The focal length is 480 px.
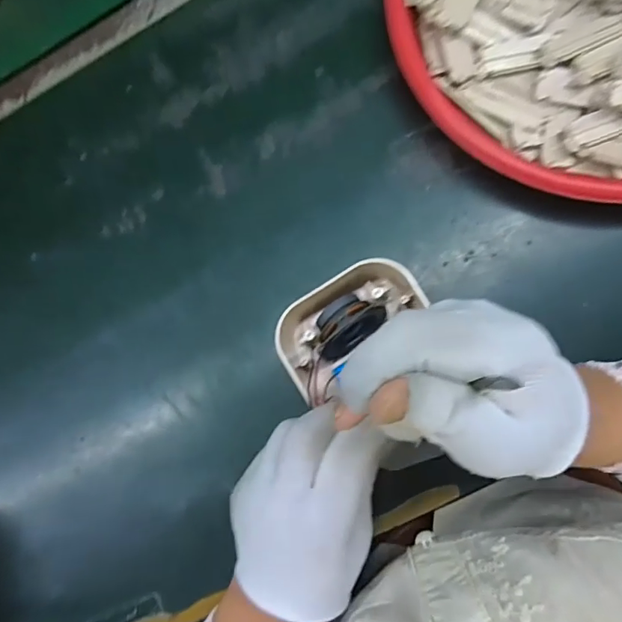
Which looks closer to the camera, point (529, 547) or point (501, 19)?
point (529, 547)

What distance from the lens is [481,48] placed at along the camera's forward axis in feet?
1.068

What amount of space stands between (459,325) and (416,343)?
17 mm

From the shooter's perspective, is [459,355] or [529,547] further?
[529,547]

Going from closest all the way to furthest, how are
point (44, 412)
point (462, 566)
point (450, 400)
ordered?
point (450, 400) < point (462, 566) < point (44, 412)

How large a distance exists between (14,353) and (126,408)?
10.3 cm

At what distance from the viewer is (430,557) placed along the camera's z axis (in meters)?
0.263

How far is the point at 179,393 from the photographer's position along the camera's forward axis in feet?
1.134

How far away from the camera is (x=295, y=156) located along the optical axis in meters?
0.357

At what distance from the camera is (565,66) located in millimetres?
314

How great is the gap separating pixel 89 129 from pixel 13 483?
280mm

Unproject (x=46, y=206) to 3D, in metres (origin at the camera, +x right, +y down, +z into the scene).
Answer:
(-0.207, -0.081, 0.367)

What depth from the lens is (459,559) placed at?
252 mm

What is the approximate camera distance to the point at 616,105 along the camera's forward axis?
301mm

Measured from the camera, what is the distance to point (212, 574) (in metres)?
0.329

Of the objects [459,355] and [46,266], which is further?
[46,266]

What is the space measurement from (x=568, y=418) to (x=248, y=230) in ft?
0.789

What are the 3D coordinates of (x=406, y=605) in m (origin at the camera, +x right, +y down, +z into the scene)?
(0.047, 0.150, 0.244)

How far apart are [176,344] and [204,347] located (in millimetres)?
22

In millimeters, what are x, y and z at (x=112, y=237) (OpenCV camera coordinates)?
(-153, -56, 363)

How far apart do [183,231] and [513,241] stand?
0.234 m

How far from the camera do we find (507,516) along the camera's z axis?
368mm

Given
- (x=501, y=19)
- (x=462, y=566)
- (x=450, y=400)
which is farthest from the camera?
(x=501, y=19)
